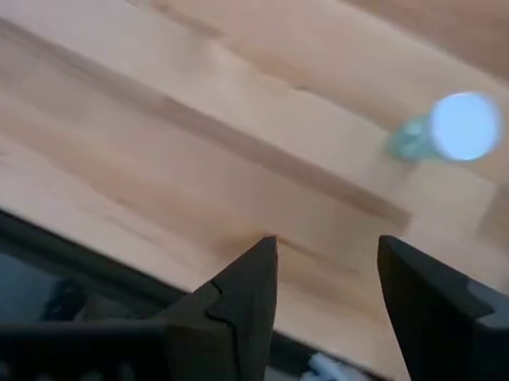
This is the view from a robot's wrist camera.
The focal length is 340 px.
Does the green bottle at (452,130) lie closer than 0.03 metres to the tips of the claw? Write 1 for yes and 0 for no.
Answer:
0
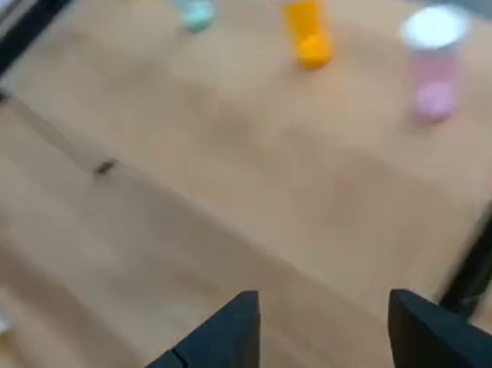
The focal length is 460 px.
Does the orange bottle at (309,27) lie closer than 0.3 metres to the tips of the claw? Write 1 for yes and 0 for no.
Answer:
1
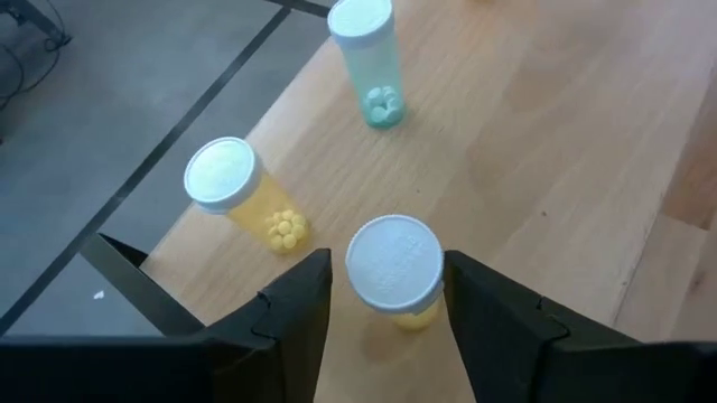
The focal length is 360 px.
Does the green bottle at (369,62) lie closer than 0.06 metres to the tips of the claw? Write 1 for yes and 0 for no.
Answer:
0
